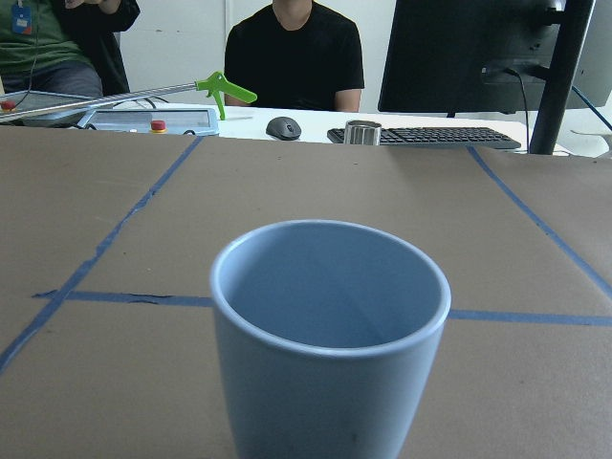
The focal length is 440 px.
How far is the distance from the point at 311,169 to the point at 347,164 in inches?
2.12

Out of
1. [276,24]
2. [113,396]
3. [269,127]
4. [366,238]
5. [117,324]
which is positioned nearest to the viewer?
[366,238]

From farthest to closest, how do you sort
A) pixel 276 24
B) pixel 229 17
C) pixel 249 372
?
pixel 229 17 > pixel 276 24 > pixel 249 372

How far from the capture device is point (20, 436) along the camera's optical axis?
20.4 cm

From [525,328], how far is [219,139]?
0.49m

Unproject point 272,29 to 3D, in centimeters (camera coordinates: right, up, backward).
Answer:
(-11.4, 64.4, -143.1)

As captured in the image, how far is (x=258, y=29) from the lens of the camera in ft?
4.73

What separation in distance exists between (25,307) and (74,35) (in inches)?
60.98

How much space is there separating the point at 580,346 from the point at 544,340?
0.02 metres

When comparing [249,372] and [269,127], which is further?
[269,127]

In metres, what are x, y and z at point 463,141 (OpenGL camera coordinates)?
(0.366, 0.204, -1.036)

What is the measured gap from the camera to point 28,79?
142.4cm

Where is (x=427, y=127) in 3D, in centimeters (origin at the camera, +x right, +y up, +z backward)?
(30.8, 25.6, -112.9)

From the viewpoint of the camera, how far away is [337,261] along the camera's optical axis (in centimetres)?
18.2

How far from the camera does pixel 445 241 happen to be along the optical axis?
15.85 inches

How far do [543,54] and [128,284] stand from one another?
0.76 meters

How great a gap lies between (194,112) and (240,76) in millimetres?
441

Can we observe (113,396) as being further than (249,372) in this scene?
Yes

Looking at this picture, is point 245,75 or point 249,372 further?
point 245,75

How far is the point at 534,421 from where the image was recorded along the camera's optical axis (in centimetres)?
22.8

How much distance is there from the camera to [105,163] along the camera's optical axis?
53.9cm

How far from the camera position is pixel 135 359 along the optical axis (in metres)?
0.25

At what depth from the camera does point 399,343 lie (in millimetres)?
116
